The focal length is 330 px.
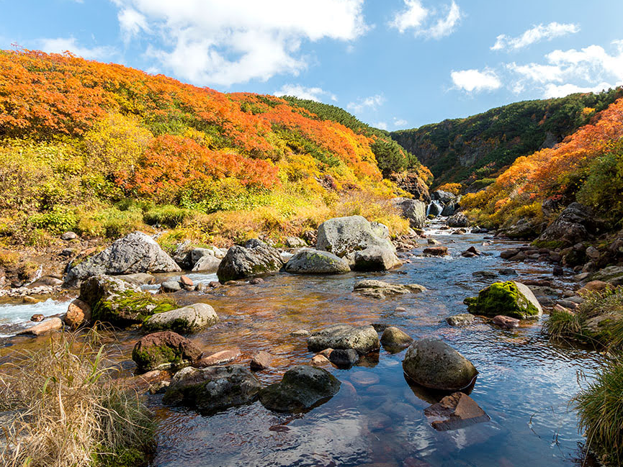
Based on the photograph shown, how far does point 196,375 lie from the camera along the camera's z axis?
5.09 metres

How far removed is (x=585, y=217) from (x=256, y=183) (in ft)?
61.5

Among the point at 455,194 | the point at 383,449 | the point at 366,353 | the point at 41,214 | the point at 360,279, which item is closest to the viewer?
the point at 383,449

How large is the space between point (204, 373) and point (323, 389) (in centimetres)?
181

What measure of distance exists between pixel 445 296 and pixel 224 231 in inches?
479

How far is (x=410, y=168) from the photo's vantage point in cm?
5094

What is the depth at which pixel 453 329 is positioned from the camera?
21.9ft

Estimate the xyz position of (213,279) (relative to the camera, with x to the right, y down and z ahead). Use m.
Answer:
(-3.53, 1.69, 12.75)

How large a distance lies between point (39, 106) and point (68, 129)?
5.31 feet

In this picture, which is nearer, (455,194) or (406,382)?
(406,382)

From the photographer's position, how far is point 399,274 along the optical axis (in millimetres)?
12638

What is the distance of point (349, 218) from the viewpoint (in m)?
16.7

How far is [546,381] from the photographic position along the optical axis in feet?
14.7

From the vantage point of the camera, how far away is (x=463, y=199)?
45.3 m

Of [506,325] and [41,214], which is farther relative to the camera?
[41,214]

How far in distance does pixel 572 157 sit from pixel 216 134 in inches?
1040

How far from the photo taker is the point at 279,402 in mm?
4435

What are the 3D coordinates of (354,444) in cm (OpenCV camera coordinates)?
(50, 231, 362)

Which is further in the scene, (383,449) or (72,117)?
(72,117)

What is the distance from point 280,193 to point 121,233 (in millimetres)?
10368

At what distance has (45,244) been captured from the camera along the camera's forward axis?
14202 mm

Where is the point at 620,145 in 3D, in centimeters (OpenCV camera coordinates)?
(1421, -404, 1362)

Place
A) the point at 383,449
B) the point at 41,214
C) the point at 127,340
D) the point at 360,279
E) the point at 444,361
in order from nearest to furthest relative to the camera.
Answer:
the point at 383,449
the point at 444,361
the point at 127,340
the point at 360,279
the point at 41,214
